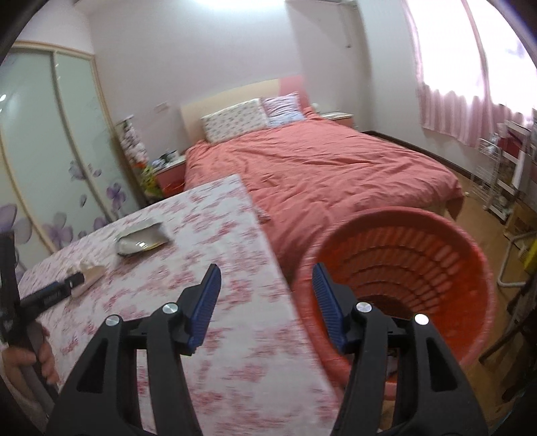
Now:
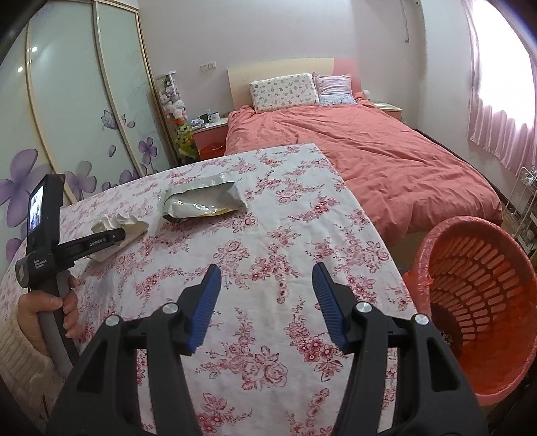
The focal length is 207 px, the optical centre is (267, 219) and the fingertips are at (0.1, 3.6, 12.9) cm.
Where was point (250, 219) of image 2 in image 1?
[174, 247]
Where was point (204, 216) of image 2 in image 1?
[144, 250]
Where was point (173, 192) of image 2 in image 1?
[120, 236]
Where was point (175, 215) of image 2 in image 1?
[123, 253]
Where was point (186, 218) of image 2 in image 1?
[131, 253]
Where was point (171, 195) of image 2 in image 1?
[119, 238]
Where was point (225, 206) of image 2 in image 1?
[157, 241]
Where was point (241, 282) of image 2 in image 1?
[163, 292]
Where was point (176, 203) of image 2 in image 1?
[123, 244]
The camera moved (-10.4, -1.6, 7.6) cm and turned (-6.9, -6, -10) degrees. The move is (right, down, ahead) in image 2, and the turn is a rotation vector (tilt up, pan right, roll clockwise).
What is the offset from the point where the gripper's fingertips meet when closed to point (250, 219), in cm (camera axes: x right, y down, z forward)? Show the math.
Match in image 1: (174, 247)
Lens distortion: too large to triangulate
Depth by eye ≈ 26.4 cm
Right of the camera = (x − centre x) × depth / focal length = (250 − 267) × 26.4 / 207 = -2.2 cm
Down from the camera = (y − centre y) × depth / focal length = (219 − 219) × 26.4 / 207 = 0.0 cm
Offset = (right, down, depth) − fingertips = (-2.2, 0.0, 26.4) − (0.1, 3.6, 12.9) = (-2.3, -3.6, 13.5) cm
Between the fingers? no
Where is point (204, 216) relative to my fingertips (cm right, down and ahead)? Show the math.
Match in image 1: (144, 250)
Lens distortion: too large to triangulate
Depth by eye ≈ 26.4 cm
Right of the camera ≈ -8.3 cm
Down from the camera ≈ -0.3 cm
Offset = (right, down, depth) − fingertips = (-8.3, -0.3, 26.4) − (0.1, 3.6, 12.9) = (-8.4, -3.9, 13.5) cm
Between the fingers? no
